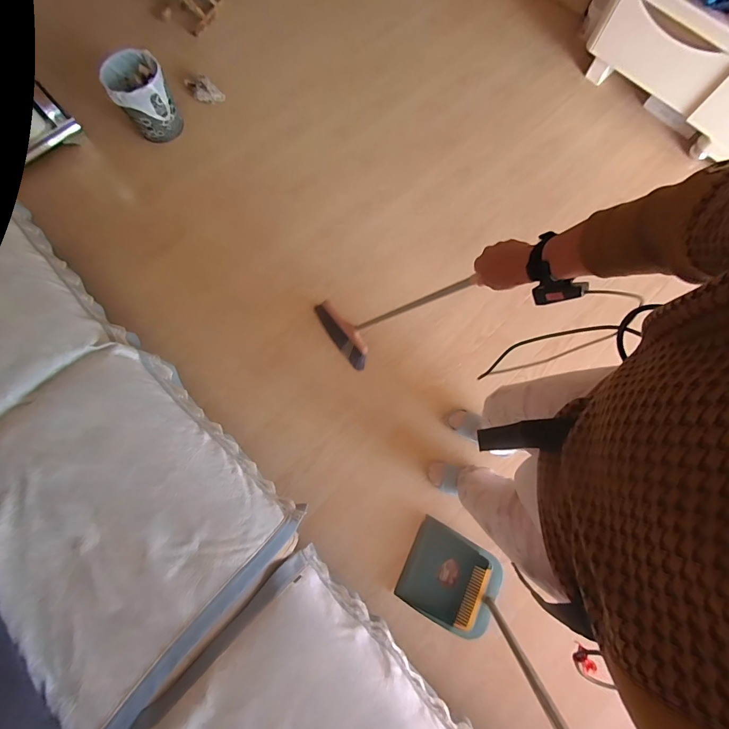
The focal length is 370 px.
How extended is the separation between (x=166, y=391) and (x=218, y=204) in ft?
2.586

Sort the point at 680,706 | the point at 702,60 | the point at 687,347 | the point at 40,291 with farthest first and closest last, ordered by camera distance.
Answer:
the point at 702,60 > the point at 40,291 > the point at 687,347 > the point at 680,706

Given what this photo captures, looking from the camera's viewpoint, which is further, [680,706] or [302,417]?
[302,417]

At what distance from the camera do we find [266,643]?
79.9cm

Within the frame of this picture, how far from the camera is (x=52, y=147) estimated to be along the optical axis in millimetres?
1459

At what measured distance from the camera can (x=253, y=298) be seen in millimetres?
1314

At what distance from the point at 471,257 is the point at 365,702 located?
142.3 centimetres

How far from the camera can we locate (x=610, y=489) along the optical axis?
0.757ft

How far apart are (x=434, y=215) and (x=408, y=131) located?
433 mm

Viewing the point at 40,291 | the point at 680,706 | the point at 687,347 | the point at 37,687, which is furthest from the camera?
the point at 40,291

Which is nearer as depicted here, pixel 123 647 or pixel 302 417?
pixel 123 647

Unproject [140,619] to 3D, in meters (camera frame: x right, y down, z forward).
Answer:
(-0.496, 0.564, 0.807)

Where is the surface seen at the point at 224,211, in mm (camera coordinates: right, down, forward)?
(-535, -586, 1398)

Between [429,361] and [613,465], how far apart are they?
1124mm

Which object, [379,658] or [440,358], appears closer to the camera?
[379,658]

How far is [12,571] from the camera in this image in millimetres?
824

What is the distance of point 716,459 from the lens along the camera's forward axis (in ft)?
0.573

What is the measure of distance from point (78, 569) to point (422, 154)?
72.29 inches

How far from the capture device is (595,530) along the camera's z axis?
0.775 ft

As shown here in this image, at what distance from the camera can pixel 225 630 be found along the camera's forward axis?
2.658ft

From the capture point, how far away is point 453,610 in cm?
109.4

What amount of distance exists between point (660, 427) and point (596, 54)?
2.107 metres

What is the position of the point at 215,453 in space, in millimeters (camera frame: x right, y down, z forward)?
(-391, 233, 957)
